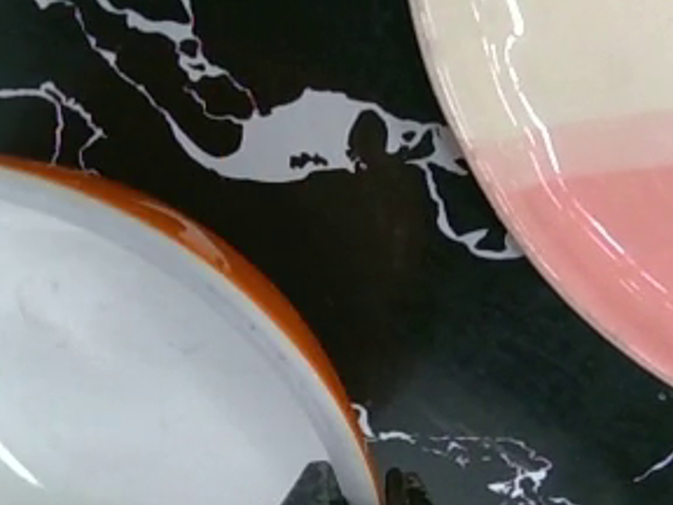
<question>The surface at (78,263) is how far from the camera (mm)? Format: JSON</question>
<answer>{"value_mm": 150}</answer>
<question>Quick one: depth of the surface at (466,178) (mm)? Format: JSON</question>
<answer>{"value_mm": 162}</answer>
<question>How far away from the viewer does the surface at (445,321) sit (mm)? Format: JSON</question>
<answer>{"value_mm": 171}</answer>
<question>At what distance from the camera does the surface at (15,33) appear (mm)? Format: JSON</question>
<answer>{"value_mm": 166}</answer>
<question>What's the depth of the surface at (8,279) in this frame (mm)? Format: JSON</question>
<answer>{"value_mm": 150}</answer>
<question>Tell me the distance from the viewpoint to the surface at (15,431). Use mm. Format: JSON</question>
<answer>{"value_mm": 160}</answer>
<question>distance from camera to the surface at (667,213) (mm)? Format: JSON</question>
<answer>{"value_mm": 149}</answer>
